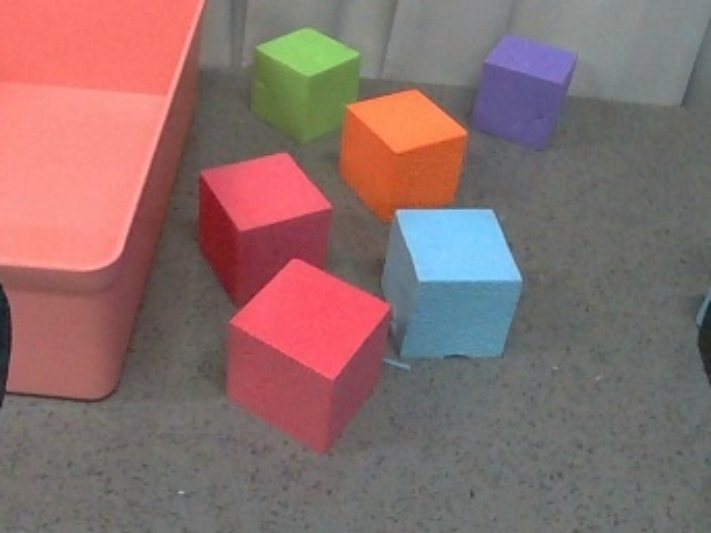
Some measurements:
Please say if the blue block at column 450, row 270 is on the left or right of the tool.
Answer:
right
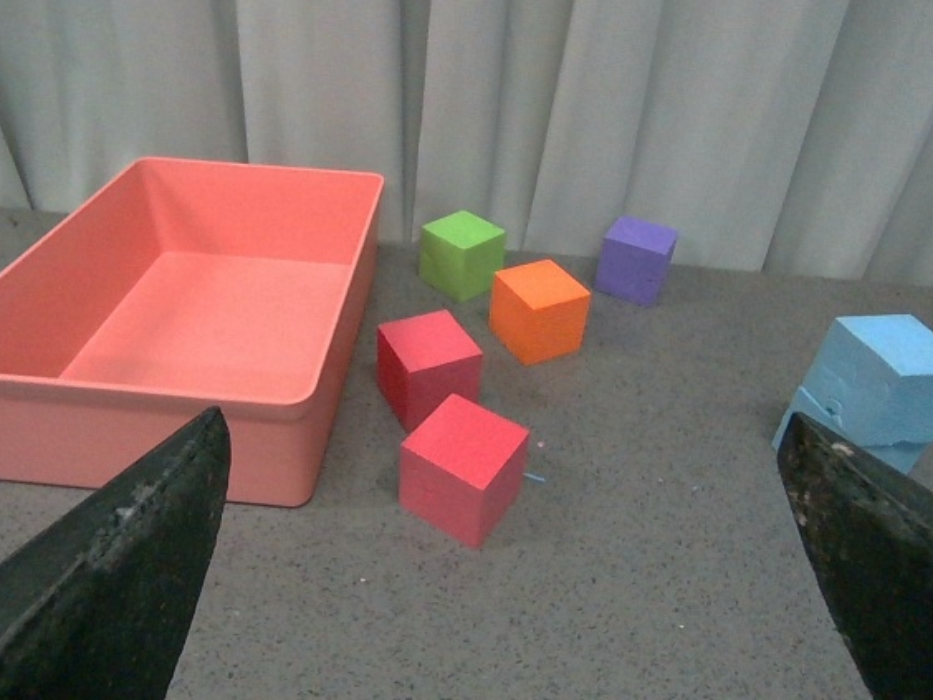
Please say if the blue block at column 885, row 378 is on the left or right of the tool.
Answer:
right
